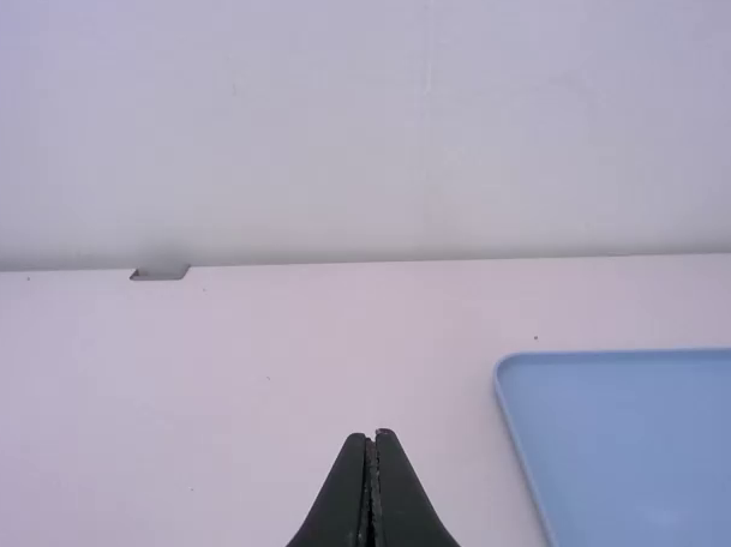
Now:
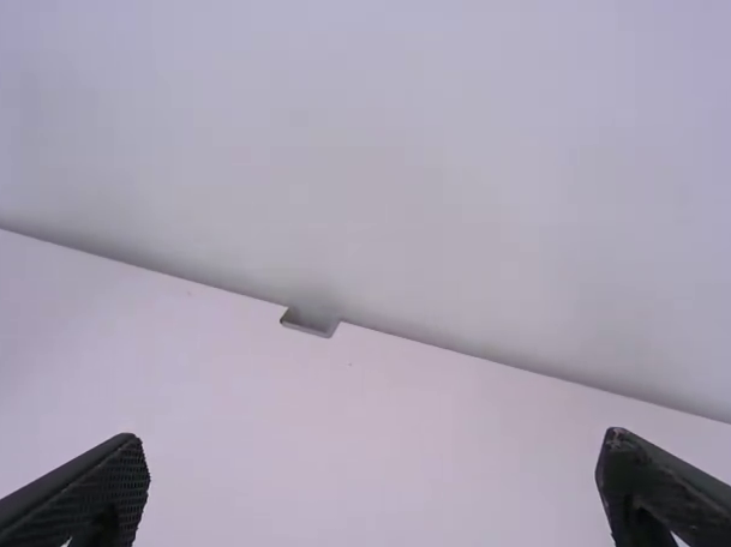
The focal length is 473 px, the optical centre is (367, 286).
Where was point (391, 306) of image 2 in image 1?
[235, 241]
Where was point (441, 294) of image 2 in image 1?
[273, 215]
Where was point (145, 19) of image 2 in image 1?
out of view
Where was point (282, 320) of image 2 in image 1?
[132, 277]
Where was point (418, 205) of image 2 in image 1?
[231, 134]
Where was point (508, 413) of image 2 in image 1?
[350, 289]
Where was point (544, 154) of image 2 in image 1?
[316, 63]
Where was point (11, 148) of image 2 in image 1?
out of view
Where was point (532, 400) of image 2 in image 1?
[368, 277]
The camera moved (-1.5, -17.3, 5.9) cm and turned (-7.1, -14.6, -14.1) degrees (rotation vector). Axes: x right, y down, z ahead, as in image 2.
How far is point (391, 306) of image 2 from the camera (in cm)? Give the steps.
Match in image 1: (235, 241)
Lens distortion: small
Corrected for the turn = (235, 241) rotated by (7.1, 14.6, 14.1) degrees = (378, 168)
Parallax in y = 168 - 306 = -138 px
Pixels from centre = 168 - 286 = -118 px
Depth = (focal length · move down - pixels from centre · move ahead) / parallax = (473 · (-17.3) - (-118) · 5.9) / (-138) = (-8182.9 - (-696.2)) / (-138) = -7486.7 / (-138) = 54.3 cm
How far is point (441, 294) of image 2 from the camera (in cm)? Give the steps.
Match in image 1: (273, 215)
Lens distortion: small
Corrected for the turn = (273, 215) rotated by (7.1, 14.6, 14.1) degrees = (420, 149)
Parallax in y = 149 - 294 = -145 px
Pixels from centre = 149 - 286 = -137 px
Depth = (focal length · move down - pixels from centre · move ahead) / parallax = (473 · (-17.3) - (-137) · 5.9) / (-145) = (-8182.9 - (-808.3)) / (-145) = -7374.6 / (-145) = 50.9 cm
